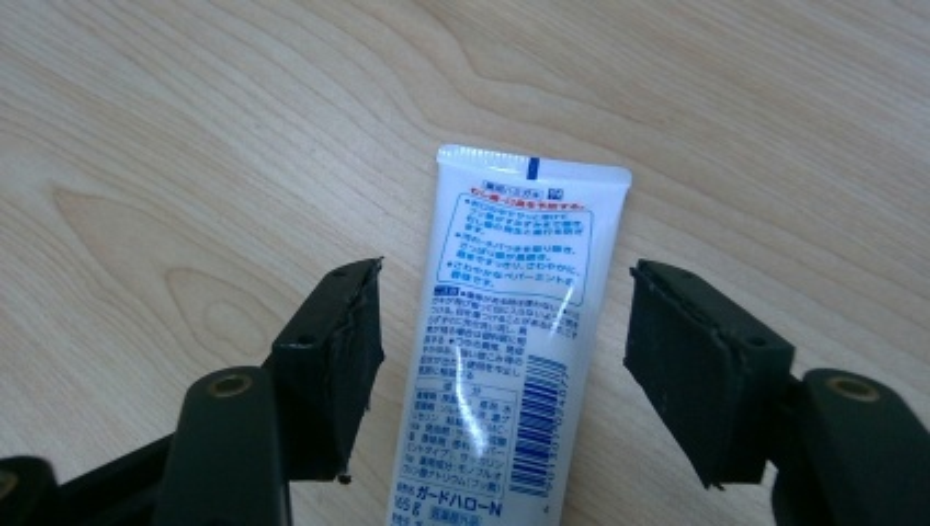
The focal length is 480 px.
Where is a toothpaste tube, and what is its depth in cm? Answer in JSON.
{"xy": [527, 209], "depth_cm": 14.7}
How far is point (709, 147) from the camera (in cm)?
15.7
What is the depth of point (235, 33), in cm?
18.1
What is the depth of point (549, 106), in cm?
16.4
